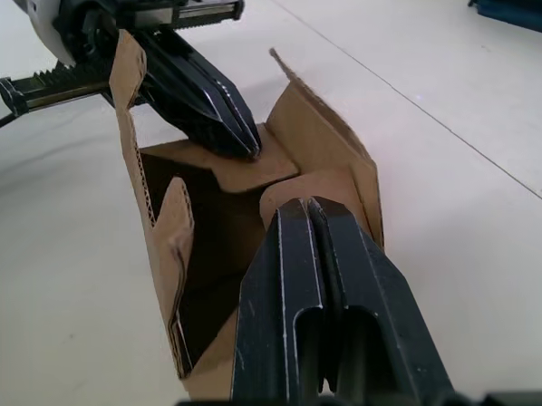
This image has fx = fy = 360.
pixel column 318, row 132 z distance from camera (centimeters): 13.1
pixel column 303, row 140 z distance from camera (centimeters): 14.0
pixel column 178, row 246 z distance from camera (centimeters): 8.0
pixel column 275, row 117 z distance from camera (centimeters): 15.5
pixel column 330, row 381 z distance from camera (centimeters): 6.6
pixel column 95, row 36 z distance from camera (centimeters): 15.2
